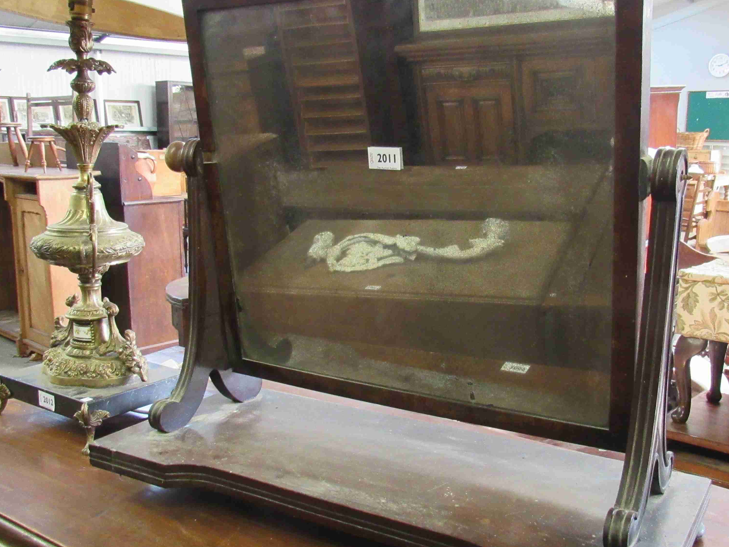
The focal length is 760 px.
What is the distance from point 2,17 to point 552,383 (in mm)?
8732

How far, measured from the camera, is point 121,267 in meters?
3.75

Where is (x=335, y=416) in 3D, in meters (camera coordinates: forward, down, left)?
(1.09, 0.20, 0.04)

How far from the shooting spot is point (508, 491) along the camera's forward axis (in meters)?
0.84

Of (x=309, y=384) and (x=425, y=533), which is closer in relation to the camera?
(x=425, y=533)

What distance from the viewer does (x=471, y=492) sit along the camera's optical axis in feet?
2.76

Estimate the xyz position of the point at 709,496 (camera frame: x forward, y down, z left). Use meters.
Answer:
(0.88, 0.26, -0.41)

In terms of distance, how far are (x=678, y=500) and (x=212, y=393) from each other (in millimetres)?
713

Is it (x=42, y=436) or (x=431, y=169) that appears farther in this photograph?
(x=42, y=436)

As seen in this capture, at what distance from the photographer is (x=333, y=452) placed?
0.95 metres

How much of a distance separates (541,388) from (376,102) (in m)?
0.37

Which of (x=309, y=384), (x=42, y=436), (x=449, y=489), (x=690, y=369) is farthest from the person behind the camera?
(x=690, y=369)

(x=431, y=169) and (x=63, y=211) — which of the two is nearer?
(x=431, y=169)

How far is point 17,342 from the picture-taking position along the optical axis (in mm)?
4053

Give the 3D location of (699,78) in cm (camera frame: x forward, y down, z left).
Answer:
(1082, -283, -485)

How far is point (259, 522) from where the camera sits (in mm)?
897

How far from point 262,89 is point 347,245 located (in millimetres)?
224

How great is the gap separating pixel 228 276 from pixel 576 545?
59cm

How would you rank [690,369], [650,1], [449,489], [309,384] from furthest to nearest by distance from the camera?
[690,369] → [309,384] → [449,489] → [650,1]

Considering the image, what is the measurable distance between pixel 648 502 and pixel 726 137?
427 inches

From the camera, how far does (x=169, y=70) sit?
10266 mm

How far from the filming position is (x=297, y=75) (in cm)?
92

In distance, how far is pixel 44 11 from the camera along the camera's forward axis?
1319 mm
